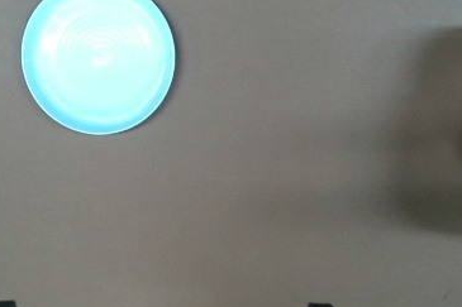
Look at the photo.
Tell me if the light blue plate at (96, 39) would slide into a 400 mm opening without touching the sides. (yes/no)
Yes.

